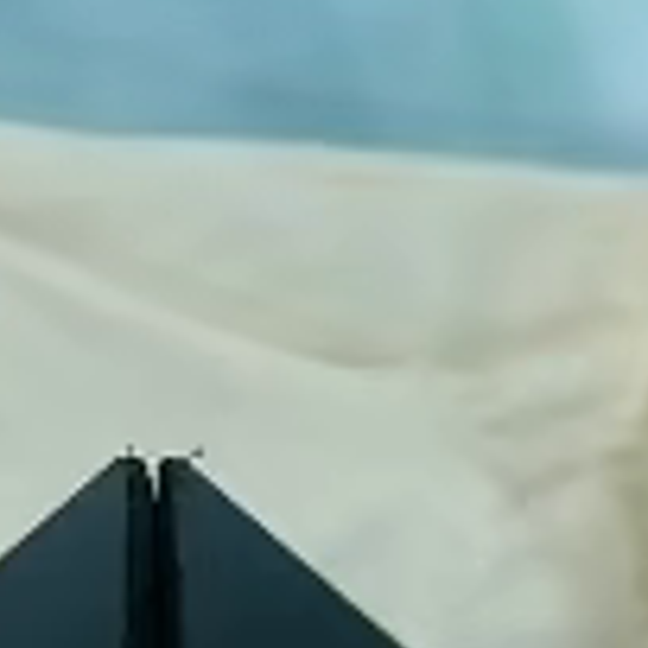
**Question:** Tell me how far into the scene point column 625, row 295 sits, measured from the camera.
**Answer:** ~49.4 cm

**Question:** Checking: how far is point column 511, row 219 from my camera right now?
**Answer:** ~45.8 cm

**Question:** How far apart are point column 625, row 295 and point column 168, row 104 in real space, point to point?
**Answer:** ~17.9 cm

